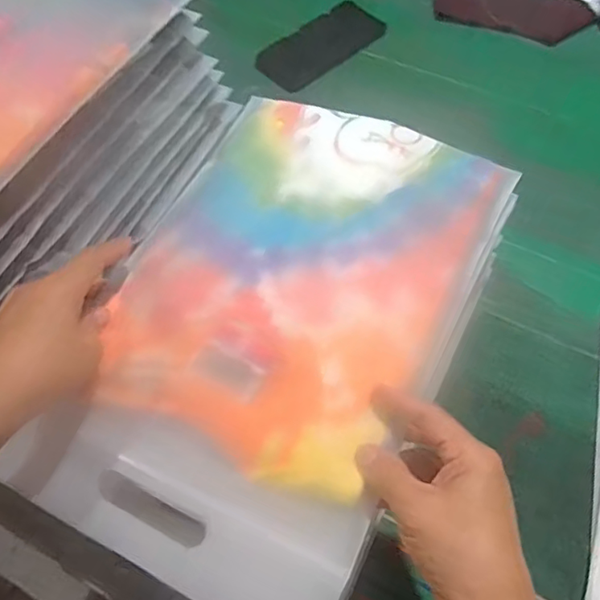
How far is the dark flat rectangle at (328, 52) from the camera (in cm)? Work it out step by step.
Endpoints: (267, 78), (369, 13)
Real size ≈ 15.5 cm
Size in pixels = √((369 - 267)² + (78 - 13)²) = 121 px
Focal length ≈ 550 px
Distance from the camera = focal length × real size / size in pixels = 550 × 15.5 / 121 = 70.5 cm
